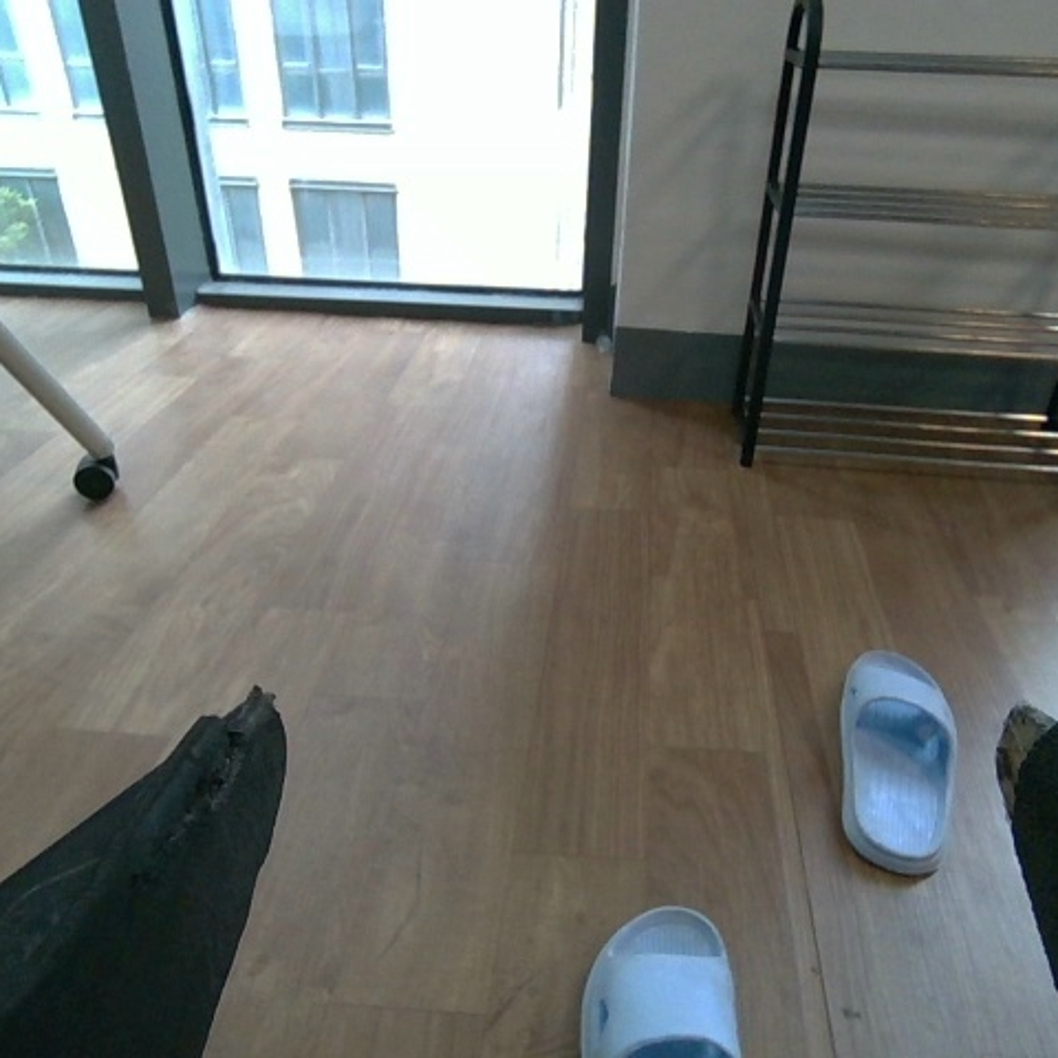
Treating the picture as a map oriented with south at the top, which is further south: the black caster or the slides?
The black caster

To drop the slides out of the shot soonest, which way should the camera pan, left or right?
Left

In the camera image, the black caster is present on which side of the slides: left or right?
Left

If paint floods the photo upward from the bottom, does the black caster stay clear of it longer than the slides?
Yes

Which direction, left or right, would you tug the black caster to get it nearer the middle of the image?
Right

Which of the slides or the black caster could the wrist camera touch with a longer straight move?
The black caster

